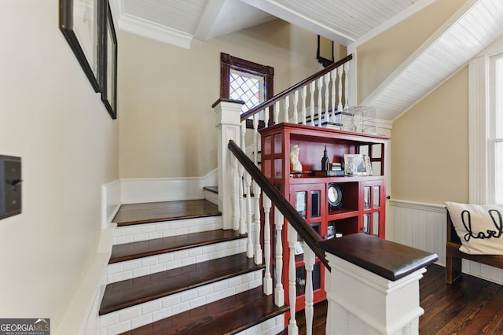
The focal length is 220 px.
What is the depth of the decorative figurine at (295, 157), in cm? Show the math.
Endpoints: (294, 145), (296, 172)
True size ≈ 24.9 cm
Size in the image = √((296 - 294)² + (172 - 145)²) = 27 px
Distance from the camera = focal length · true size / size in the image = 220 · 24.9 / 27 = 202.9 cm
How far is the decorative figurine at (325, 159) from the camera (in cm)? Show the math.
Endpoints: (325, 145), (325, 171)
True size ≈ 25.8 cm
Size in the image = 171 - 145 = 26 px
Distance from the camera = focal length · true size / size in the image = 220 · 25.8 / 26 = 218.3 cm
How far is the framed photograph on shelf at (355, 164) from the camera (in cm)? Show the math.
Endpoints: (344, 164), (366, 164)
True size ≈ 24.3 cm
Size in the image = 366 - 344 = 22 px
Distance from the camera = focal length · true size / size in the image = 220 · 24.3 / 22 = 243.0 cm
